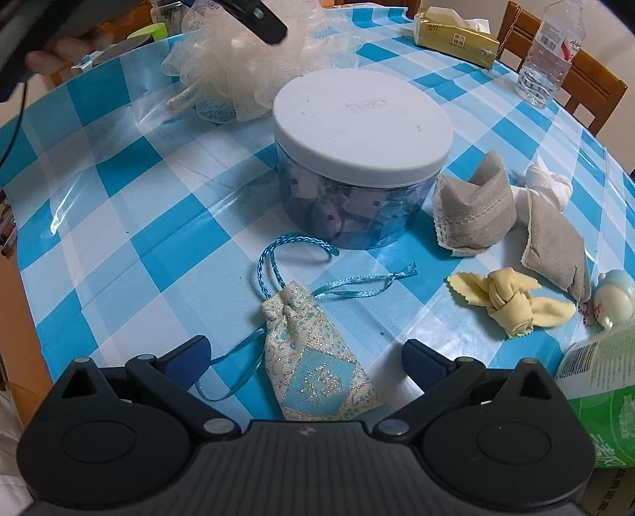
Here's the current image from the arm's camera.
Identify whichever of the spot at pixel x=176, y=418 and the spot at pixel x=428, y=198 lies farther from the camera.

spot at pixel x=428, y=198

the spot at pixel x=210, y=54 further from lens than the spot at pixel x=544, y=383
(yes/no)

yes

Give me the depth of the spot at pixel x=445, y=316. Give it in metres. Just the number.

0.156

